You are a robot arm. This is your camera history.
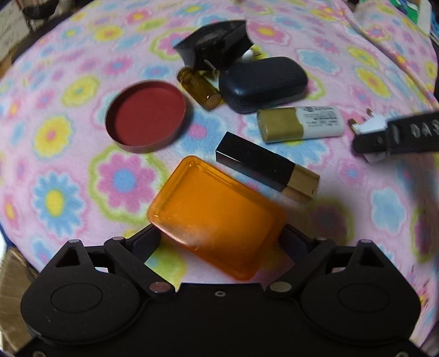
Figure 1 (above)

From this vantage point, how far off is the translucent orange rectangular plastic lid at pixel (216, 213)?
Relative to the camera, the translucent orange rectangular plastic lid at pixel (216, 213) sits at a depth of 144mm.
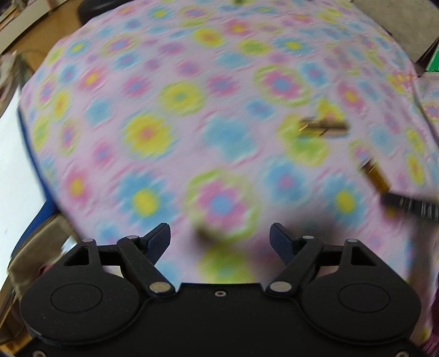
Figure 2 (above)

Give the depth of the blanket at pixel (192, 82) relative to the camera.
Measured from the camera, the blanket at pixel (192, 82) is 251mm away.
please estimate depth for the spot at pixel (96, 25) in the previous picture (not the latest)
The camera is separated from the spot at pixel (96, 25) in the previous picture (not the latest) by 280mm.
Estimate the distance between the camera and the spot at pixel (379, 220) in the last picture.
The spot at pixel (379, 220) in the last picture is at a depth of 214mm.
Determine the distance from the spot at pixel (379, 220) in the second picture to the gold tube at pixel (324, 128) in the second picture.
The gold tube at pixel (324, 128) in the second picture lies at a distance from the spot at pixel (379, 220) in the second picture of about 149mm.
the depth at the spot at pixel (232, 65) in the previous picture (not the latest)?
Seen from the camera, the spot at pixel (232, 65) in the previous picture (not the latest) lies at a depth of 169mm.
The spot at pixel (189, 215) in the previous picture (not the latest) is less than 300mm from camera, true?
Yes.
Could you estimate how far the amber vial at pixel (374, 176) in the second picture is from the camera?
The z-distance from the camera to the amber vial at pixel (374, 176) in the second picture is 231mm.
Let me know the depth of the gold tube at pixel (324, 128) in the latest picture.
The depth of the gold tube at pixel (324, 128) in the latest picture is 246mm.
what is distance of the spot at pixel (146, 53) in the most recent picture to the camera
The spot at pixel (146, 53) in the most recent picture sits 264mm from the camera.
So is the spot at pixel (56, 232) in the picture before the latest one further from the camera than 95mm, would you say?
Yes.
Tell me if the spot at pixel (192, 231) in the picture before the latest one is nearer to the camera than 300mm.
Yes.
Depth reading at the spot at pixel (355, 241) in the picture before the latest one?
Judging by eye, the spot at pixel (355, 241) in the picture before the latest one is 145mm from the camera.
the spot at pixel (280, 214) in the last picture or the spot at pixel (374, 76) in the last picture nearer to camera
Comparing the spot at pixel (280, 214) in the last picture and the spot at pixel (374, 76) in the last picture, the smaller distance from the camera belongs to the spot at pixel (280, 214) in the last picture.
